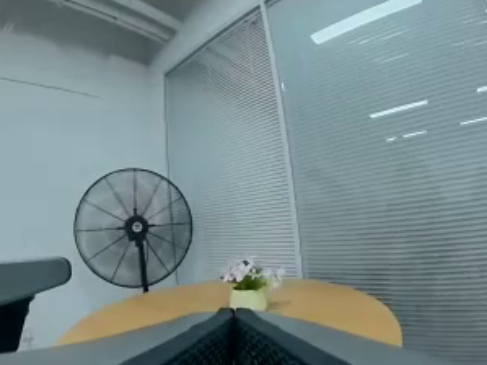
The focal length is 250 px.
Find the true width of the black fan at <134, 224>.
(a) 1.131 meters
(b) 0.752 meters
b
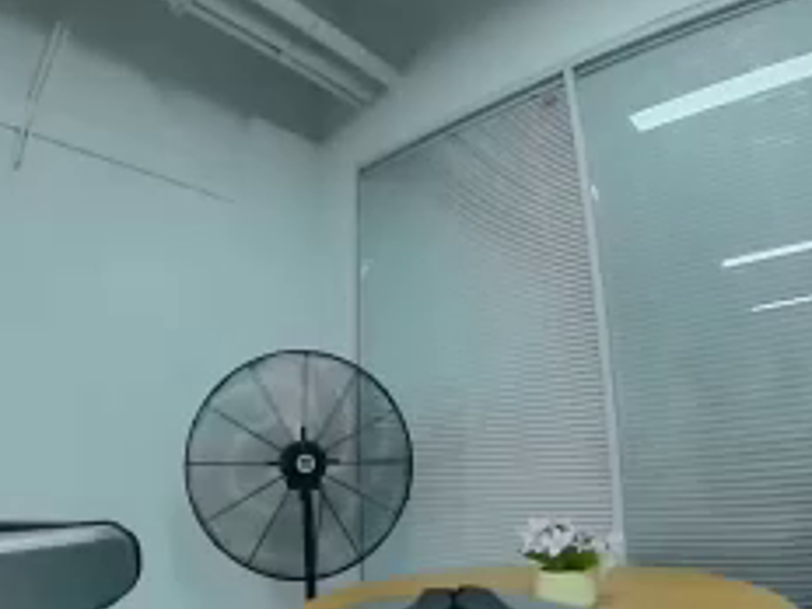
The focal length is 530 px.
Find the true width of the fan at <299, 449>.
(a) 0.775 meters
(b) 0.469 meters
a
